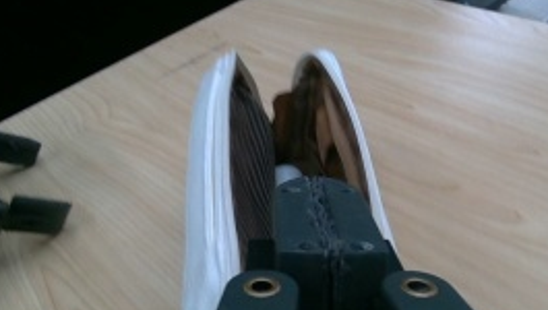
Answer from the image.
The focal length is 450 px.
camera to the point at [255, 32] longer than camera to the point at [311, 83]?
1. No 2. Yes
2
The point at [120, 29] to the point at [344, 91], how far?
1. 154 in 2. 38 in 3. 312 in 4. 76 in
2
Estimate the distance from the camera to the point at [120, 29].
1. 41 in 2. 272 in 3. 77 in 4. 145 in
1
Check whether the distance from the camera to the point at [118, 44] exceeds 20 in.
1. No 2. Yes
2
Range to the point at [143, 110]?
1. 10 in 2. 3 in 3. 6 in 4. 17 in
4
